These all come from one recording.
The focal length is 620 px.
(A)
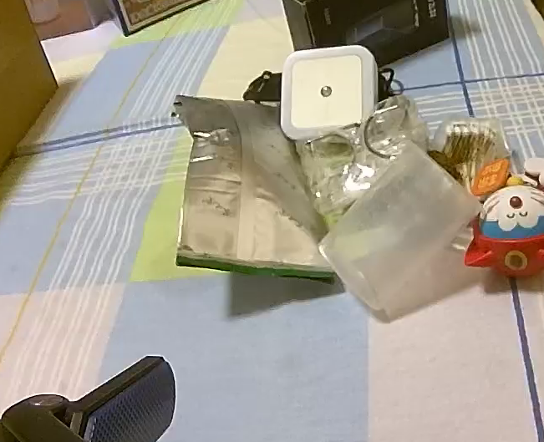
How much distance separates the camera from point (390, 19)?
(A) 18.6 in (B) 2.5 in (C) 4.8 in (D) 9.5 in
(A) 18.6 in
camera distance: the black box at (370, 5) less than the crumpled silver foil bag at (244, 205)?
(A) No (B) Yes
(A) No
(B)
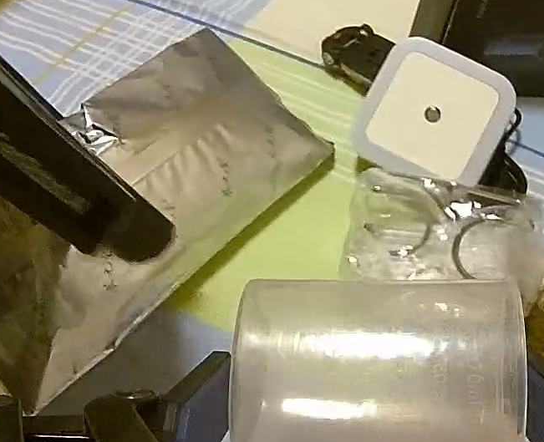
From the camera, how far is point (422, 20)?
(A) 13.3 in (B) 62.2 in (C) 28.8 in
(A) 13.3 in
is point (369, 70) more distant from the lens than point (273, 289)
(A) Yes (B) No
(A) Yes
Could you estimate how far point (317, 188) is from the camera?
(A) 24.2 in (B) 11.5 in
(B) 11.5 in
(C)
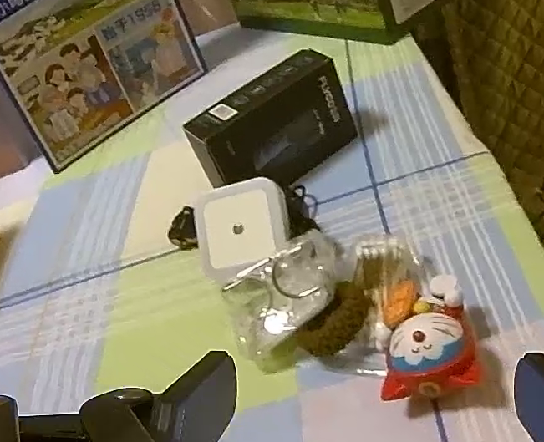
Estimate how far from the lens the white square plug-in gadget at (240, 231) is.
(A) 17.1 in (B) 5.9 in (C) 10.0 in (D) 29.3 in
(A) 17.1 in
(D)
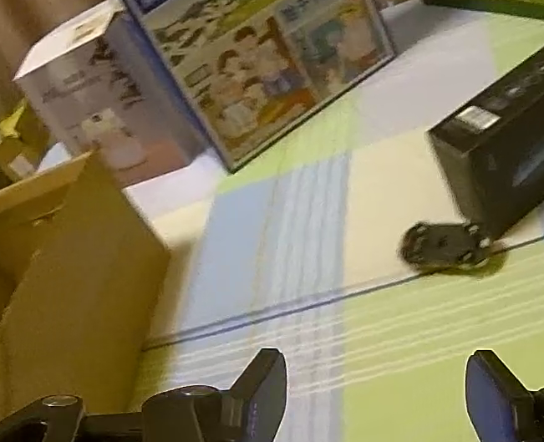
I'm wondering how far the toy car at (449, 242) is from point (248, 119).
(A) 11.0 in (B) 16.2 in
(A) 11.0 in
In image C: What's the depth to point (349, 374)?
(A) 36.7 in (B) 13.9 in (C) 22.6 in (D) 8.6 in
(B) 13.9 in
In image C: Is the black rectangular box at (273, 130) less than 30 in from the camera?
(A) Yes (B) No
(A) Yes
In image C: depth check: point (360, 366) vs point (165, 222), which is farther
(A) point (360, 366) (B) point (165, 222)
(B) point (165, 222)
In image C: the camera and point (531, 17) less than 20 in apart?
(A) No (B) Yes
(A) No
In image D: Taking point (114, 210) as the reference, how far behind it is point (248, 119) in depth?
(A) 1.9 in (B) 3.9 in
(B) 3.9 in
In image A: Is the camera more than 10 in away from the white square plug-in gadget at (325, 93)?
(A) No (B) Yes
(B) Yes
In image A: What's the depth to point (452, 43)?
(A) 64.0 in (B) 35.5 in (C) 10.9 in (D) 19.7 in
(D) 19.7 in
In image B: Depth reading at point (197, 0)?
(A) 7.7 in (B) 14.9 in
(B) 14.9 in
